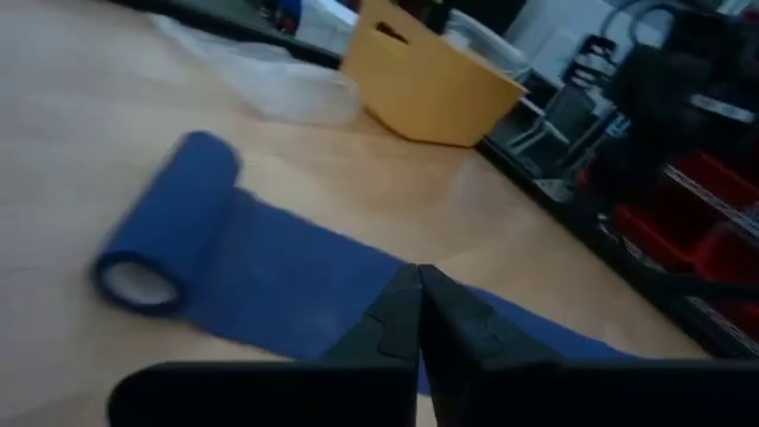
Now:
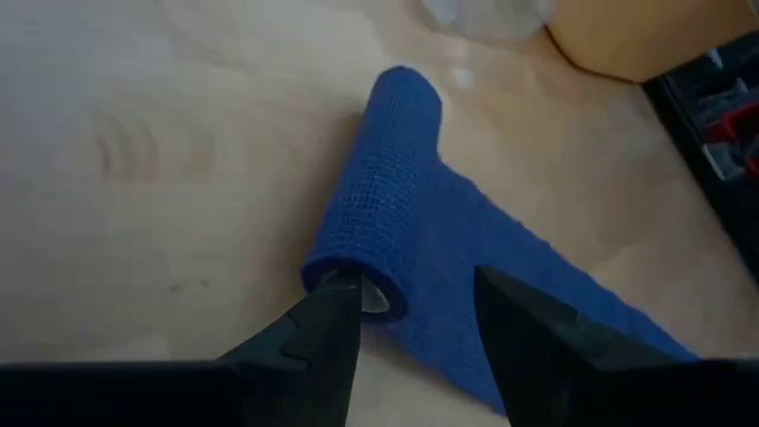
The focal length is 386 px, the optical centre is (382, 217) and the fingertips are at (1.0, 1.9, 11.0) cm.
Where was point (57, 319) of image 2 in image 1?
out of view
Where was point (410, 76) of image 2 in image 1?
[207, 137]
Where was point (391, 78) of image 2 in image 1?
[190, 140]
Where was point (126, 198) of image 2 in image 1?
out of view
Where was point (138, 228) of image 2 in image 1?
out of view
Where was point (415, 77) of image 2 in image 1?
[211, 138]
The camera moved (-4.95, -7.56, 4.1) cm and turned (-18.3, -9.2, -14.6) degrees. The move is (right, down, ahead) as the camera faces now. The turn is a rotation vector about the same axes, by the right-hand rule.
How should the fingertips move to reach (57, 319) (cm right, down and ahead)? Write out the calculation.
Same point in image 1: out of view, so can't triangulate
Depth by eye ≈ 9.0 cm
Right of the camera ≈ -7.7 cm
Down from the camera ≈ 2.4 cm
From the fingertips = (right, down, depth) − fingertips = (-7.7, 2.4, 9.0) − (1.0, 1.9, 11.0) = (-8.7, 0.5, -2.0) cm
Between the fingers? no
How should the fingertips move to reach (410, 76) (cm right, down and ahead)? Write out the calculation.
Same point in image 1: (207, 137)
Lens distortion: small
Without the rotation = (207, 137) rotated by (18.3, 9.2, 14.6) degrees = (302, -36)
Shift in y = -36 − 76 = -112 px
Pixels from centre = -36 − 217 = -253 px
Depth = (focal length × move down − pixels from centre × move ahead) ÷ shift = (386 × (-7.56) − (-253) × 4.1) ÷ (-112) = (-2918.16 − (-1037.3)) ÷ (-112) = -1880.86 ÷ (-112) = 16.8 cm
Right of the camera = (x − centre x) × depth ÷ focal length = (410 − 382) × 16.8 ÷ 386 = 1.2 cm
Down from the camera = (y − centre y) × depth ÷ focal length = (76 − 217) × 16.8 ÷ 386 = -6.1 cm
From the fingertips = (right, down, depth) − fingertips = (1.2, -6.1, 16.8) − (1.0, 1.9, 11.0) = (0.2, -8.0, 5.8) cm
Between the fingers? no
